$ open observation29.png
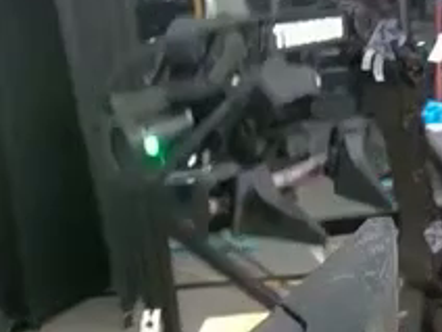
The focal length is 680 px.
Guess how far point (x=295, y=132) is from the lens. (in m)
approximately 0.56 metres

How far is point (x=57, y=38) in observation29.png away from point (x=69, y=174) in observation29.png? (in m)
approximately 0.56 metres

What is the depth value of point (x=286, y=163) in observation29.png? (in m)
approximately 0.57 metres

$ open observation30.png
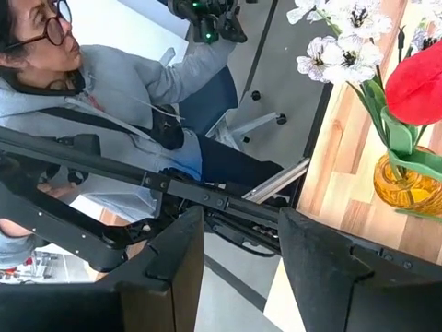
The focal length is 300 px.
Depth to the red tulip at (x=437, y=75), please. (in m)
approximately 0.11 metres

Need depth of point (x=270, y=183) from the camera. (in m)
approximately 0.51 metres

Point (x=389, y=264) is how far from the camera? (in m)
approximately 0.06 metres

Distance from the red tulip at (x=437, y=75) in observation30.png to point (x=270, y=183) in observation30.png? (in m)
approximately 0.40 metres

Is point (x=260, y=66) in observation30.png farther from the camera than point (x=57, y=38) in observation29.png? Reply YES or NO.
NO

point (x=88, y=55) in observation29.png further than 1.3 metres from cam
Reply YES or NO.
YES

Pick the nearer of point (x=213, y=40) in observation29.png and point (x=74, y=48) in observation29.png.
point (x=213, y=40) in observation29.png

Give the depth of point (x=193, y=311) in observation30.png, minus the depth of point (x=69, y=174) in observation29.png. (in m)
-2.97 metres

